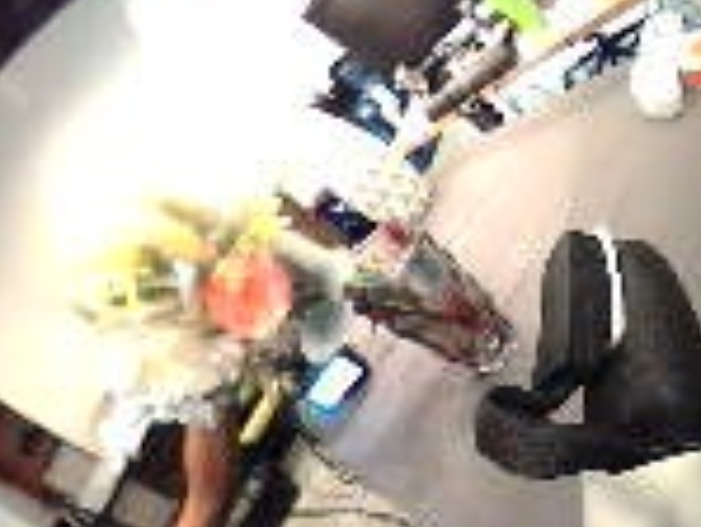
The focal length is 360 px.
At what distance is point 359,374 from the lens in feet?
2.341

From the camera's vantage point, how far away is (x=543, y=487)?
0.314 m

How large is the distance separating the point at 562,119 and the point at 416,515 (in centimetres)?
66.0

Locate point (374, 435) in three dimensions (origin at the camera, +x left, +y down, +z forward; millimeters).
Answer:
(-50, 294, 594)

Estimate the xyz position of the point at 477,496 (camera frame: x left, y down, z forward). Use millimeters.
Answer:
(-159, 261, 369)

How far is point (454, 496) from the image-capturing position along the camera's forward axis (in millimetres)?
393

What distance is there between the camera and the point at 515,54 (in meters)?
0.633

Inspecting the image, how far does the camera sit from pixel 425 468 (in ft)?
1.503

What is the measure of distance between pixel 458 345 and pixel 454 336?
20 mm

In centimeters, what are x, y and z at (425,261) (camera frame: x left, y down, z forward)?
(-7.8, -0.3, 37.9)

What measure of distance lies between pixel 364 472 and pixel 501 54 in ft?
2.575

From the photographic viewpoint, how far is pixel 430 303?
38.9cm

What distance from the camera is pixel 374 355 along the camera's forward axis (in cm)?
73.6

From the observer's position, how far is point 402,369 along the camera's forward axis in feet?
2.080

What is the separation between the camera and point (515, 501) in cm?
32.8
